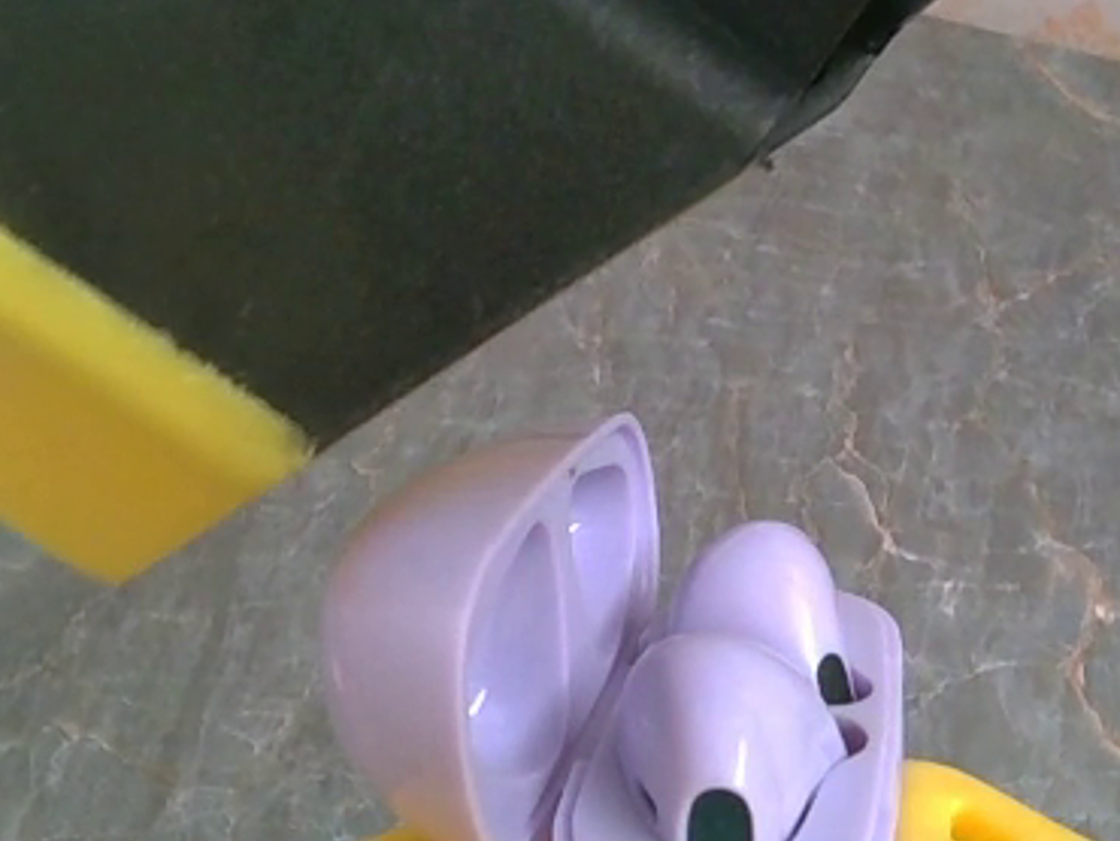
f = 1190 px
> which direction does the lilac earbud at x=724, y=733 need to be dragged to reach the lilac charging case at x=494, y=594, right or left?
Left.
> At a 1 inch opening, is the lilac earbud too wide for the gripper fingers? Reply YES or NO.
NO.
